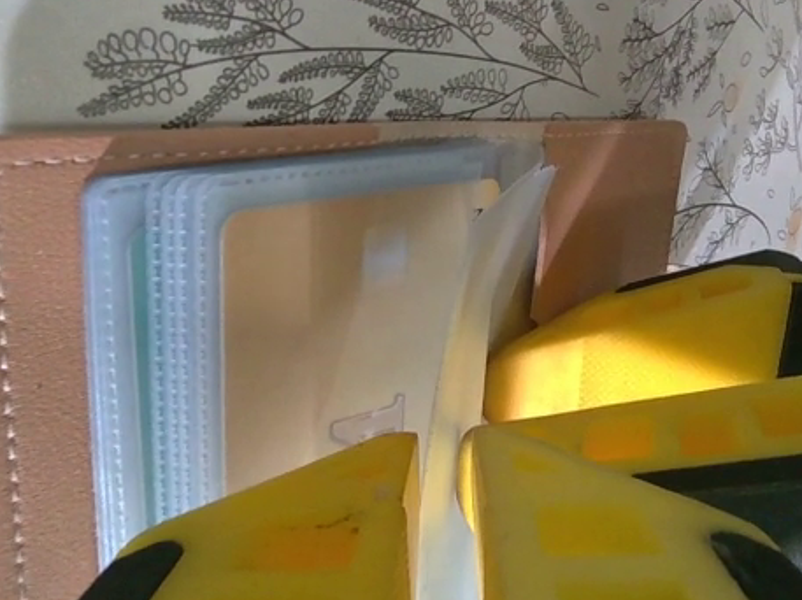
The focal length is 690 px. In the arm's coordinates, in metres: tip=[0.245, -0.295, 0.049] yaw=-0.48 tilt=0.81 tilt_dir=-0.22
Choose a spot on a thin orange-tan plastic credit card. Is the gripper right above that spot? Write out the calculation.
Thin orange-tan plastic credit card: at (307, 318)
Spot straight below the gripper: (355, 409)
Offset right in the picture ≈ -0.007 m
Offset up in the picture ≈ 0.019 m
Picture right, in the arm's axes = (cos(yaw), sin(yaw)) = (cos(-0.48), sin(-0.48)) = (0.887, -0.462)
Picture up, in the arm's axes = (-sin(yaw), cos(yaw)) = (0.462, 0.887)
Move = offset right × picture right + offset up × picture up = -0.007 × (0.887, -0.462) + 0.019 × (0.462, 0.887) = (0.003, 0.020) m
Target = tip + move = (0.245, -0.295) + (0.003, 0.020) = (0.248, -0.275) m
Length of the move = √(0.003² + 0.020²) = 0.02022 m
Lined up (within 0.02 m)? 0.02022 ≥ 0.02, so no
